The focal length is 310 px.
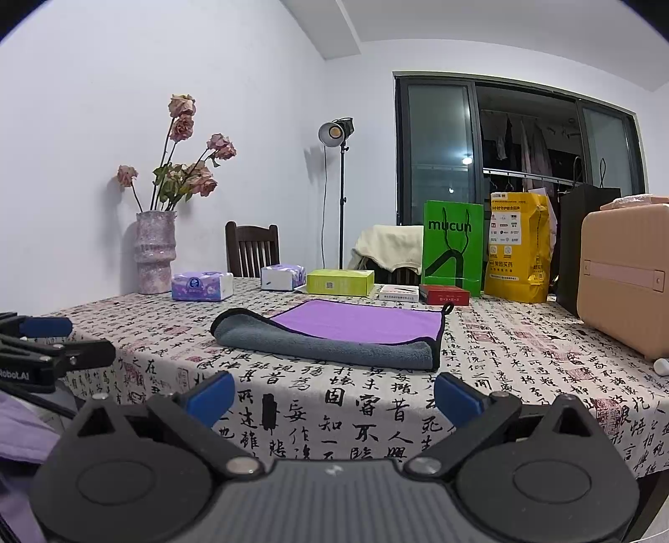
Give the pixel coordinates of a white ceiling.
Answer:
(501, 21)

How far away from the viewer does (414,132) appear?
2.20 meters

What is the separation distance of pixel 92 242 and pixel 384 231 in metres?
1.46

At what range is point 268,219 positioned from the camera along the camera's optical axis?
164.5 centimetres

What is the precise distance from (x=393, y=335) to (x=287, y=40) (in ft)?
6.96

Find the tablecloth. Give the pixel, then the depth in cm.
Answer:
(522, 363), 34.2 cm

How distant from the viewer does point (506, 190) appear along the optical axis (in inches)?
107.26

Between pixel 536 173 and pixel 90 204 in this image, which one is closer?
pixel 90 204

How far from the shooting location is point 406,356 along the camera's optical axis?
1.101ft

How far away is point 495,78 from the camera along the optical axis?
5.941ft

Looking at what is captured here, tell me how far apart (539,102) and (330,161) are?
6.763 ft

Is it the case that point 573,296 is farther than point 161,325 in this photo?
Yes

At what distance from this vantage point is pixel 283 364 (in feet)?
1.16

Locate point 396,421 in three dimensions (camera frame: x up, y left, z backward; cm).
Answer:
(-11.0, -5.5, -26.6)

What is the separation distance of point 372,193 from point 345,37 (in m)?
1.38

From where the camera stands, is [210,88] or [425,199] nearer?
[210,88]

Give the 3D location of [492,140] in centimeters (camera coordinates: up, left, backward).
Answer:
(187.1, -181.8, -294.0)

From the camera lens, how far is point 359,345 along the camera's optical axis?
1.181 ft

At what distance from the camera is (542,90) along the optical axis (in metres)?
1.73
